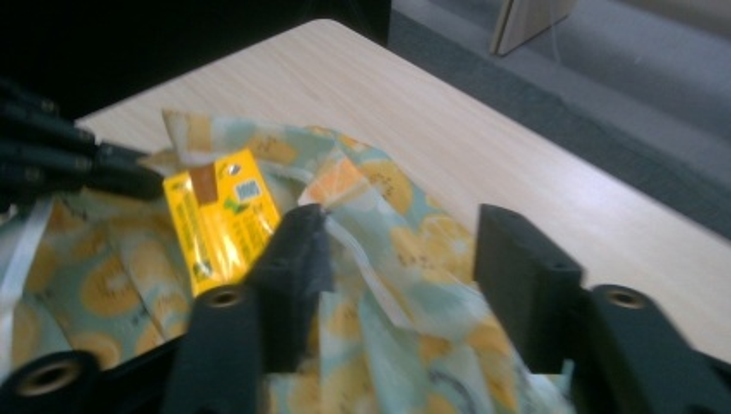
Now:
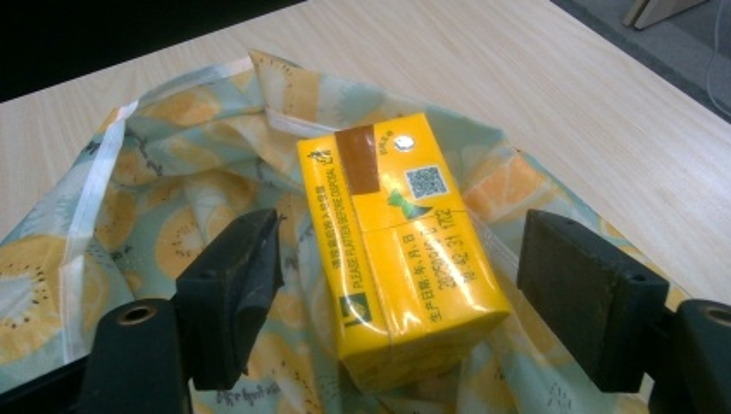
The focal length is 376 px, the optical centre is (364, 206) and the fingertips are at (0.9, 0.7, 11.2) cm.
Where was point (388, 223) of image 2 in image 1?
[222, 218]
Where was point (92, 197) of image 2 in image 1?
[22, 261]
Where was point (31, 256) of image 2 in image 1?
out of view
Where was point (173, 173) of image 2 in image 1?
[97, 216]
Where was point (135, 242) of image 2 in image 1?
[62, 290]
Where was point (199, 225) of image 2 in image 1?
[124, 267]
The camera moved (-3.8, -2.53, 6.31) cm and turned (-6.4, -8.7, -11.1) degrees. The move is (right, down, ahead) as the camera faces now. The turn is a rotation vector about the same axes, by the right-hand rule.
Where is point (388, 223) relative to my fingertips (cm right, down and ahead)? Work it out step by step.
In image 1: (222, 218)
Lens distortion: small
Without the rotation = (222, 218) rotated by (6.4, 8.7, 11.1) degrees = (288, 155)
Shift in x = 288 - 388 = -100 px
Pixels from centre = 288 - 364 = -76 px
Depth = (focal length * move right - pixels from centre * move ahead) / shift = (376 * (-3.8) - (-76) * 6.31) / (-100) = (-1428.8 - (-479.56)) / (-100) = -949.24 / (-100) = 9.5 cm
Right of the camera = (x - centre x) * depth / focal length = (388 - 364) * 9.5 / 376 = 0.6 cm
Down from the camera = (y - centre y) * depth / focal length = (223 - 206) * 9.5 / 376 = 0.4 cm
From the fingertips = (right, down, depth) - fingertips = (0.6, 0.4, 9.5) - (0.9, 0.7, 11.2) = (-0.3, -0.3, -1.7) cm
Between the fingers? yes
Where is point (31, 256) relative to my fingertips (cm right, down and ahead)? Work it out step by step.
In image 1: out of view, so can't triangulate
Depth by eye ~ 13.5 cm
Right of the camera = (x - centre x) * depth / focal length = (31 - 364) * 13.5 / 376 = -12.0 cm
Down from the camera = (y - centre y) * depth / focal length = (256 - 206) * 13.5 / 376 = 1.8 cm
From the fingertips = (right, down, depth) - fingertips = (-12.0, 1.8, 13.5) - (0.9, 0.7, 11.2) = (-12.9, 1.1, 2.3) cm
Between the fingers? no
